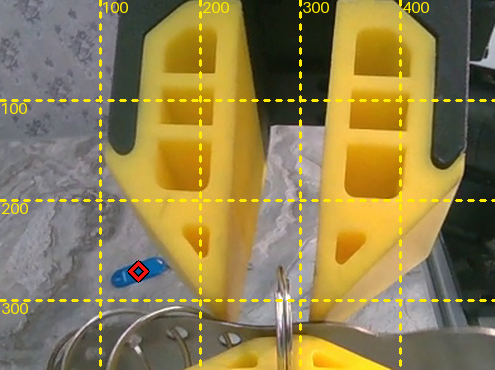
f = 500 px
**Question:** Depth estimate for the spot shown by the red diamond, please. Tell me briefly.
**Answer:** Looks like 434 mm.

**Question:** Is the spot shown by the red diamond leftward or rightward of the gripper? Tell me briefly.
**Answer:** From what I can see, left.

